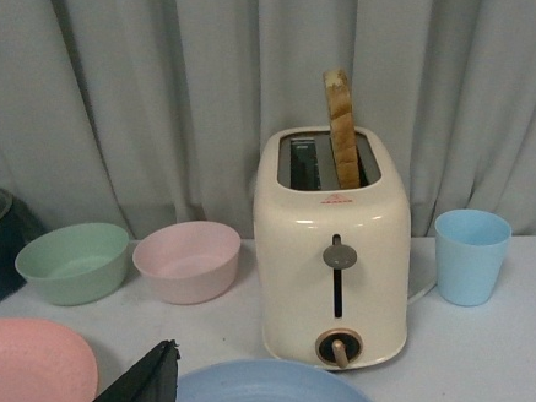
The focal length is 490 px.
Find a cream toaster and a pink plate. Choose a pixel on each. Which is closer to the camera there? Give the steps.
Cream toaster: at (333, 245), depth ≈ 35.2 cm
Pink plate: at (7, 380), depth ≈ 43.2 cm
Compare the depths: 35.2 < 43.2
Closer to the camera: cream toaster
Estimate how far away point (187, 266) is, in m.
0.58
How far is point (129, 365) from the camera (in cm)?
45.4
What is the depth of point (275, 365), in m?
0.41
